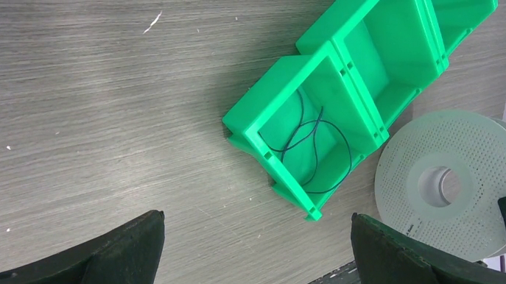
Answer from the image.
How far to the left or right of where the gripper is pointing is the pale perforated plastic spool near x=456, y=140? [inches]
Roughly 9.7 in right.
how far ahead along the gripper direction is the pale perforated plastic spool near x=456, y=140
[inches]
8.2 in from the fingertips.
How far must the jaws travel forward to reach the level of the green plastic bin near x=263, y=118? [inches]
5.3 in or so.
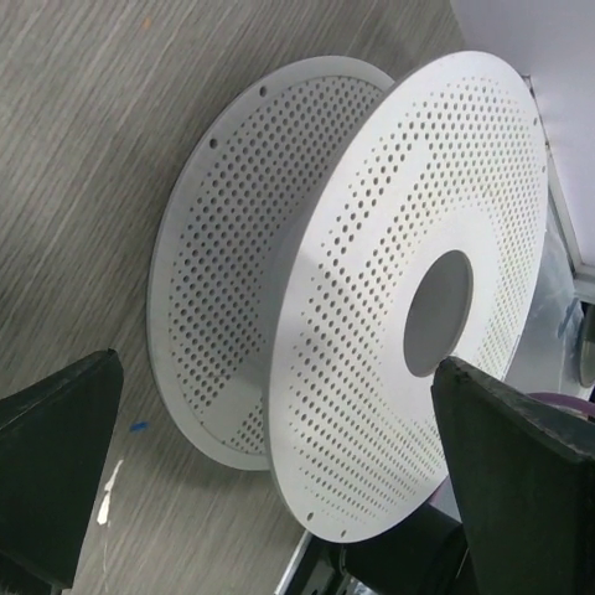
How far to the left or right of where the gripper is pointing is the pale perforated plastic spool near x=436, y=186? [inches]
Roughly 2.2 in right.
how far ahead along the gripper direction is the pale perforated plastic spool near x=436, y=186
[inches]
2.8 in from the fingertips.
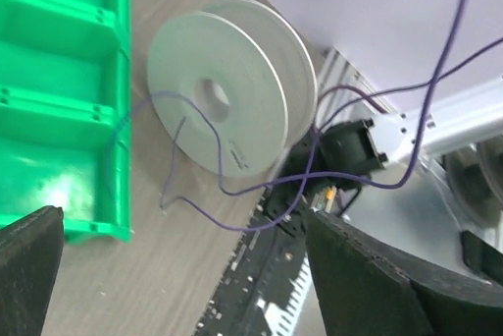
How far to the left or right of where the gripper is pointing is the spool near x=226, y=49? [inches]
Roughly 1.5 in right.
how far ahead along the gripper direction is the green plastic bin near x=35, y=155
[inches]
8.7 in from the fingertips.
